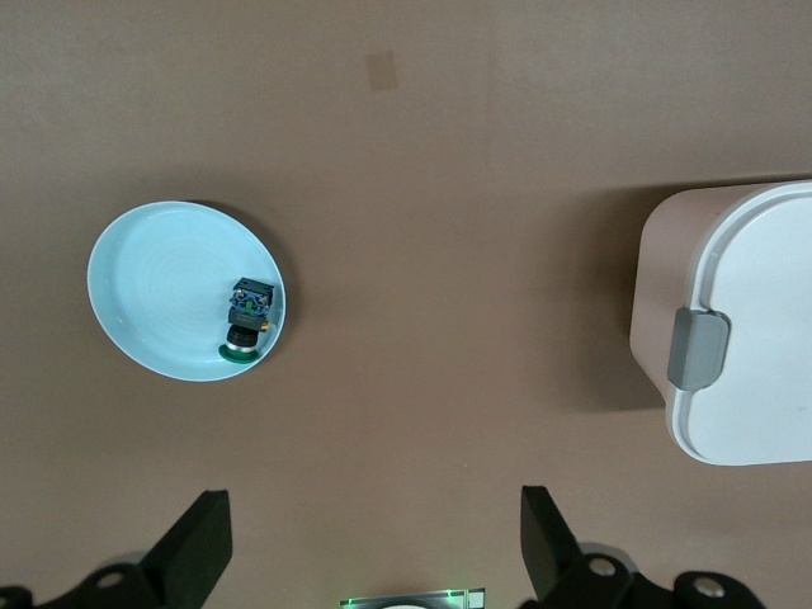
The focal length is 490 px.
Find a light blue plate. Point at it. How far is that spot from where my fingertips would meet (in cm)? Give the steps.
Where the fingertips would meet: pixel (379, 495), depth: about 16.4 cm
Light blue plate: pixel (170, 259), depth: about 47.4 cm
Forward = object depth - fingertip depth = 47.4 - 16.4 = 31.0 cm
Right of the fingertips: about -22.1 cm
Down from the fingertips: about -11.1 cm
Distance = sqrt(forward^2 + right^2 + down^2) = sqrt(31.0^2 + (-22.1)^2 + (-11.1)^2) = 39.7 cm
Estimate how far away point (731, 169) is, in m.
0.47
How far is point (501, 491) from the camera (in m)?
0.60
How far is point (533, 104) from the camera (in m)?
0.44
